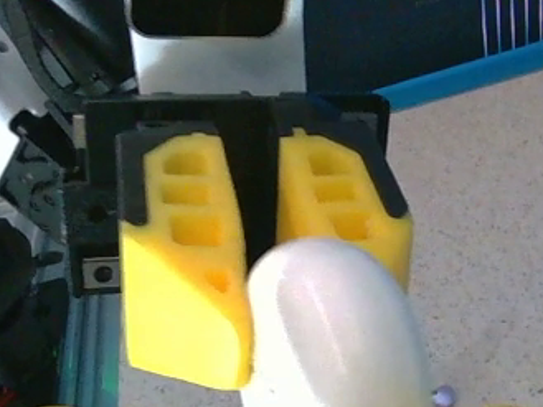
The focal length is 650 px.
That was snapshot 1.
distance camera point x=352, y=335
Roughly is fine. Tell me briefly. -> The camera sees point x=352, y=335 at a depth of 10cm.
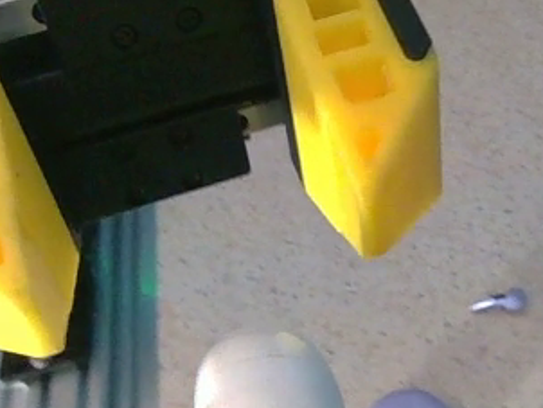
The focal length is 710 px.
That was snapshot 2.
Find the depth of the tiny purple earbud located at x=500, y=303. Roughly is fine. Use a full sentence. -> The range from the camera to the tiny purple earbud located at x=500, y=303 is 42cm.
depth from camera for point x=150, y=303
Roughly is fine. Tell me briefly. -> Point x=150, y=303 lies at roughly 52cm from the camera.
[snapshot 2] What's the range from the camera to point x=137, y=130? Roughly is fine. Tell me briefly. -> The z-distance from the camera to point x=137, y=130 is 18cm.
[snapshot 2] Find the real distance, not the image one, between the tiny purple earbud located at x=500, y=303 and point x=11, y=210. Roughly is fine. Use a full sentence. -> distance from the tiny purple earbud located at x=500, y=303 to point x=11, y=210 is roughly 35cm
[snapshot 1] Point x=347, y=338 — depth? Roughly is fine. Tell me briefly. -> In camera coordinates, point x=347, y=338 has a depth of 10cm.
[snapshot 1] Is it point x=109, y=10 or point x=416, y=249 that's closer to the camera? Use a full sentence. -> Looking at point x=109, y=10 and point x=416, y=249, the camera sits closer to point x=109, y=10.
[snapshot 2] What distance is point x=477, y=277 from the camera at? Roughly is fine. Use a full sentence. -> The distance from the camera to point x=477, y=277 comes out to 45cm.
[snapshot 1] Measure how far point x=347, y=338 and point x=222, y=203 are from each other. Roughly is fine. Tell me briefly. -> The Euclidean distance from point x=347, y=338 to point x=222, y=203 measures 5cm.
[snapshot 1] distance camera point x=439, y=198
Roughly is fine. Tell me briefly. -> Measured from the camera, point x=439, y=198 is 61cm away.
